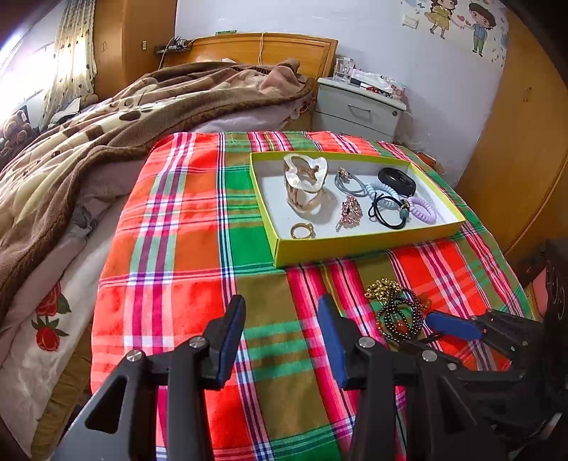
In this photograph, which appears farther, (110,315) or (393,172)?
(393,172)

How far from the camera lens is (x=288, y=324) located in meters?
0.15

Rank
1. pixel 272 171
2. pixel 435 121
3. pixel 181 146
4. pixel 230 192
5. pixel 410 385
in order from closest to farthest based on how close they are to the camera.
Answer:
pixel 410 385 < pixel 230 192 < pixel 272 171 < pixel 181 146 < pixel 435 121

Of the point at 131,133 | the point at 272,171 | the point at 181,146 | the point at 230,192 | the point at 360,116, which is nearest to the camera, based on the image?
the point at 230,192

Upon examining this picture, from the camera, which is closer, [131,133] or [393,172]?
[393,172]

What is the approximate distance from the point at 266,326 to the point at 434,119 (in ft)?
4.93

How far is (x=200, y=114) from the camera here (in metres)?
0.46

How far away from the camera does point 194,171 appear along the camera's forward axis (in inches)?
10.51

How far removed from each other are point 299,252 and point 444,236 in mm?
220

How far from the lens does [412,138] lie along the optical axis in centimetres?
101.0

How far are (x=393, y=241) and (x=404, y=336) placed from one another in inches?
3.78

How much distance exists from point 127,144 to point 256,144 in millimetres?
294

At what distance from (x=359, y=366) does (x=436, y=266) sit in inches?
8.40

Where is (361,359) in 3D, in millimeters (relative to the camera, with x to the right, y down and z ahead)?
(31, 44, 71)

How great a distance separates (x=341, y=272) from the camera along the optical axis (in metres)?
0.19

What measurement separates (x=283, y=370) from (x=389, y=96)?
43.77 inches

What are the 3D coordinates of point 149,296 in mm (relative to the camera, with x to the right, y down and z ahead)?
(-105, 43, 149)

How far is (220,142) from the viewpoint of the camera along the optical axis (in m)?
0.33

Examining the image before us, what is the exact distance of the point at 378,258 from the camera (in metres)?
0.20

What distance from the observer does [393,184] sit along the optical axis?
0.29 m

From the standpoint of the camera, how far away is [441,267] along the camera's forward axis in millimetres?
211

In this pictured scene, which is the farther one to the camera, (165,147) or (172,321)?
(165,147)

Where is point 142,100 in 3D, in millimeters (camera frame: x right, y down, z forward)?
(-620, -643, 669)
